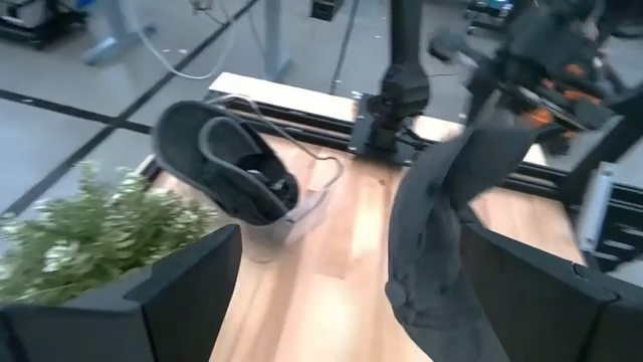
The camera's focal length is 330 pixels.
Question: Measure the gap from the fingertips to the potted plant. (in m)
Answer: Around 0.229 m.

